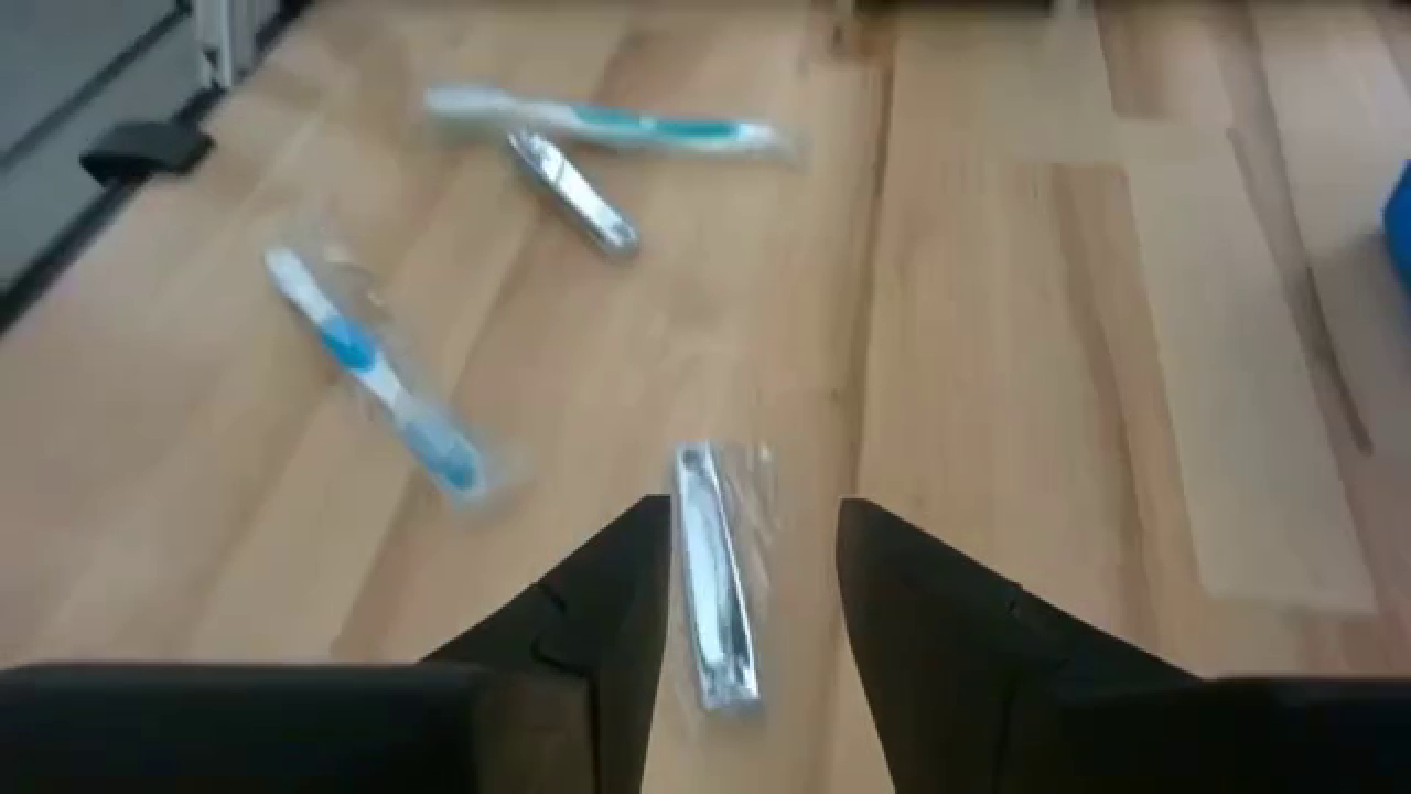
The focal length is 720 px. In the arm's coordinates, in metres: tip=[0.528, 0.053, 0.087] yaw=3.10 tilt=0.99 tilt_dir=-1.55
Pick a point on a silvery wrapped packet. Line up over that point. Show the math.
Silvery wrapped packet: pixel (711, 585)
Where the gripper would land: (771, 687)
Error right in the picture ~ -0.015 m
Error up in the picture ~ 0.025 m
Picture right, in the arm's axes = (cos(yaw), sin(yaw)) = (cos(3.10), sin(3.10)) = (-0.999, 0.042)
Picture up, in the arm's axes = (-sin(yaw), cos(yaw)) = (-0.042, -0.999)
Move = error right * picture right + error up * picture up = -0.015 * (-0.999, 0.042) + 0.025 * (-0.042, -0.999) = (0.014, -0.026) m
New position = tip + move = (0.528, 0.053) + (0.014, -0.026) = (0.542, 0.027) m
Length of the move = sqrt(0.014**2 + (-0.026)**2) = 0.030 m
Lined up before moving (within 0.02 m)? 0.030 >= 0.02, so no
